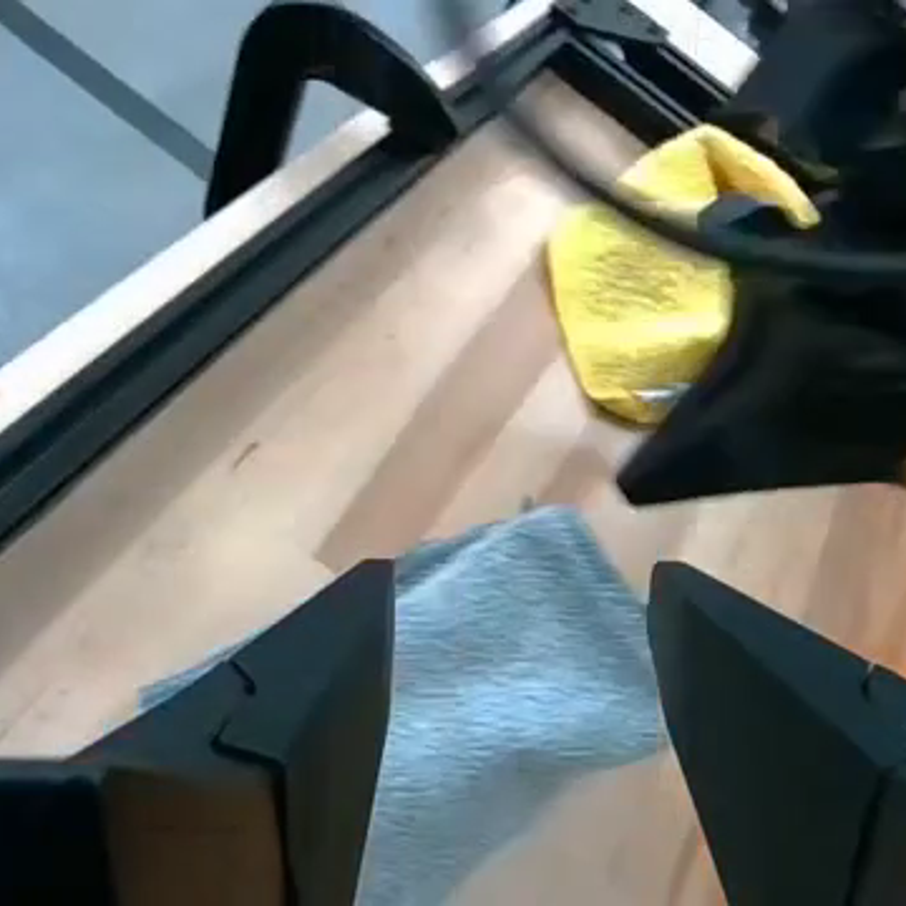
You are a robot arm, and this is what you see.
For the fingers to point straight at the yellow towel located at column 643, row 298, how much horizontal and vertical travel is needed?
=> Right: 6.8 centimetres, up: 0.1 centimetres.
Report the grey towel located at column 524, row 708's offset above or below the gripper's aim line in the gripper frame.
=> Down: 10.4 centimetres.
What's the range from the camera to the grey towel located at column 524, row 708?
=> 25.5 centimetres.
